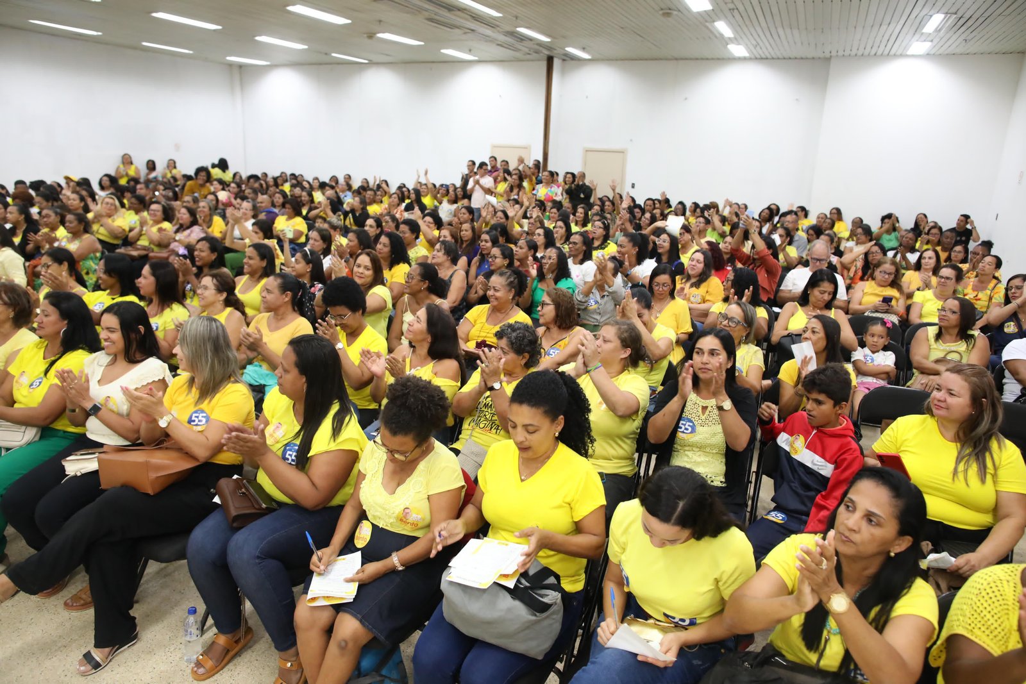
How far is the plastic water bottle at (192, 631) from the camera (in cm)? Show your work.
Edge pixels: (192, 606), (192, 663)
Real size: about 24.4 cm
Size in pixels = 663 - 606 = 57 px
Focal length: about 610 px
Depth = focal length * real size / size in pixels = 610 * 24.4 / 57 = 261.1 cm
